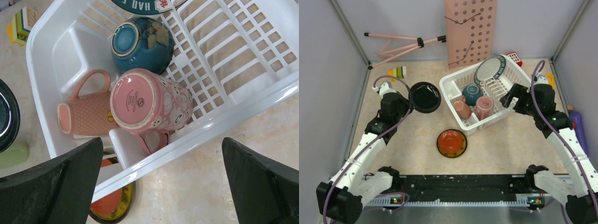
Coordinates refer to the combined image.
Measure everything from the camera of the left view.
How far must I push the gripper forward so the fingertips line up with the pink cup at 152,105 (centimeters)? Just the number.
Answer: 9.1
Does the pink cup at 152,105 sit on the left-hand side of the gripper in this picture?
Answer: Yes
